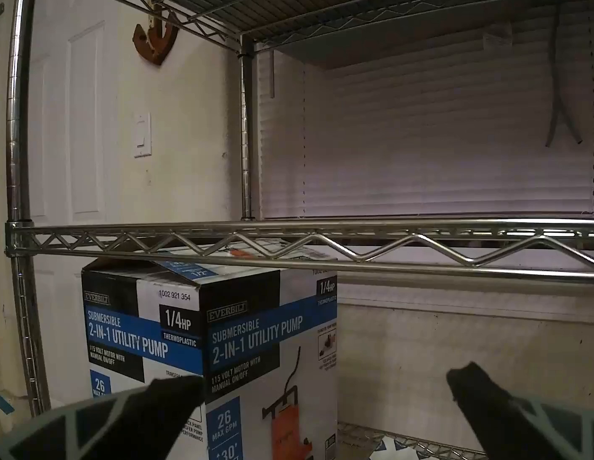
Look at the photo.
Between the spot at pixel column 346, row 120 and the spot at pixel column 142, row 8, the object deeper in the scene is the spot at pixel column 346, row 120.
The depth of the spot at pixel column 422, row 283 is 732 mm.
Taking depth into account, the spot at pixel column 346, row 120 and the spot at pixel column 422, row 283 are 385 mm apart.
Taking depth into account, the spot at pixel column 589, row 30 and the spot at pixel column 339, row 205 are 566 mm apart.
